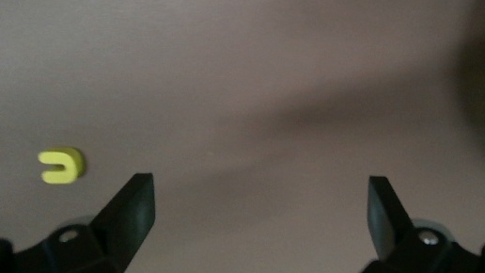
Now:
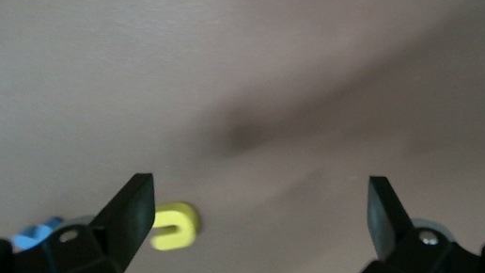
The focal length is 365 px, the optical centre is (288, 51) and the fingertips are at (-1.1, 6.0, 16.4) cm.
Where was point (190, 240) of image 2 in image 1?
[72, 179]
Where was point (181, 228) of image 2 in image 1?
[67, 168]
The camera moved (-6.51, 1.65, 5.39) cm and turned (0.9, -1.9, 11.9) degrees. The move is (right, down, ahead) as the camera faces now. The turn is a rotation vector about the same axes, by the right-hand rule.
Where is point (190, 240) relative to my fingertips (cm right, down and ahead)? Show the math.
In image 1: (72, 179)
Lens distortion: small
With the camera's turn undone = (72, 179) rotated by (-0.9, 1.9, -11.9) degrees = (118, 223)
Disparity in x = 118 - 190 = -72 px
Pixels from centre = 118 - 288 = -170 px
Depth = (focal length · move right - pixels from centre · move ahead) / disparity = (365 · (-6.51) - (-170) · 5.39) / (-72) = (-2376.15 - (-916.3)) / (-72) = -1459.85 / (-72) = 20.3 cm
Right of the camera = (x - centre x) · depth / focal length = (190 - 288) · 20.3 / 365 = -5.5 cm
Down from the camera = (y - centre y) · depth / focal length = (240 - 51) · 20.3 / 365 = 10.5 cm
Offset = (right, down, depth) - fingertips = (-5.5, 10.5, 20.3) - (-1.1, 6.0, 16.4) = (-4.4, 4.5, 3.9) cm
Between the fingers? no
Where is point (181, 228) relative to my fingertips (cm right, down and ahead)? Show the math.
In image 1: (67, 168)
Lens distortion: small
With the camera's turn undone = (67, 168) rotated by (-0.9, 1.9, -11.9) degrees = (111, 214)
Disparity in x = 111 - 181 = -70 px
Pixels from centre = 111 - 288 = -177 px
Depth = (focal length · move right - pixels from centre · move ahead) / disparity = (365 · (-6.51) - (-177) · 5.39) / (-70) = (-2376.15 - (-954.03)) / (-70) = -1422.12 / (-70) = 20.3 cm
Right of the camera = (x - centre x) · depth / focal length = (181 - 288) · 20.3 / 365 = -6.0 cm
Down from the camera = (y - centre y) · depth / focal length = (228 - 51) · 20.3 / 365 = 9.8 cm
Offset = (right, down, depth) - fingertips = (-6.0, 9.8, 20.3) - (-1.1, 6.0, 16.4) = (-4.9, 3.8, 3.9) cm
Between the fingers? no
